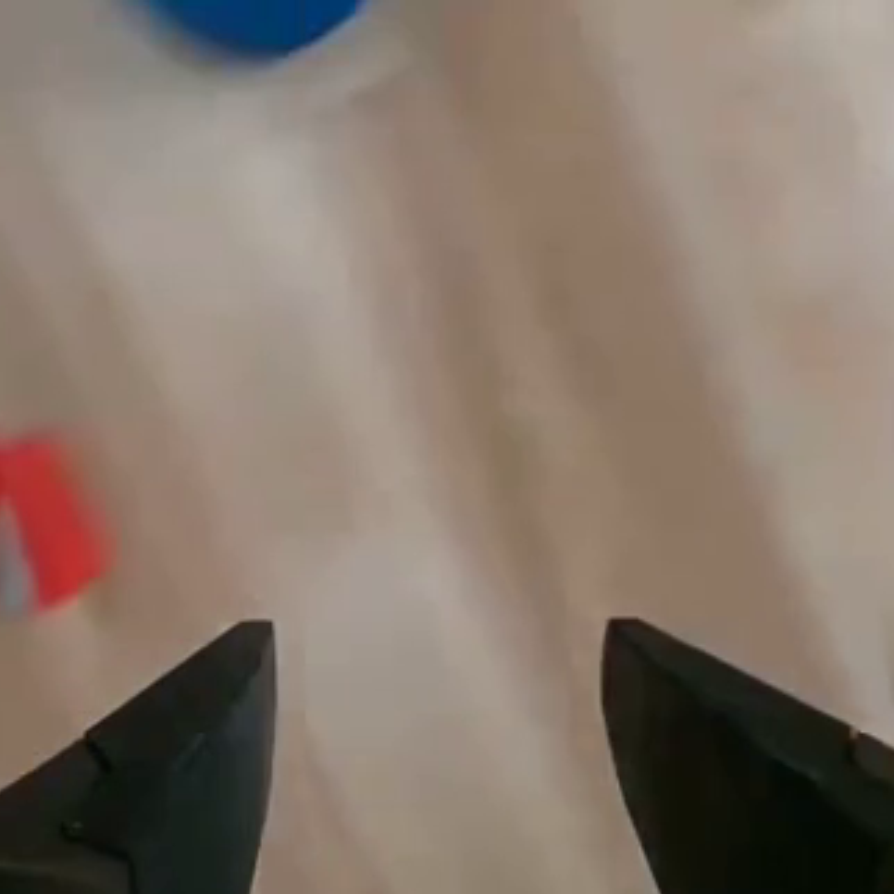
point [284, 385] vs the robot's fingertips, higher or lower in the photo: Higher
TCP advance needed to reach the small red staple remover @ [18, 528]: 8.8 cm
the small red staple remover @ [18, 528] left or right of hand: Left
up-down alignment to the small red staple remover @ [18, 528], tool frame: Down: 2.0 cm
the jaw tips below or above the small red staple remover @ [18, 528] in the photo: Below
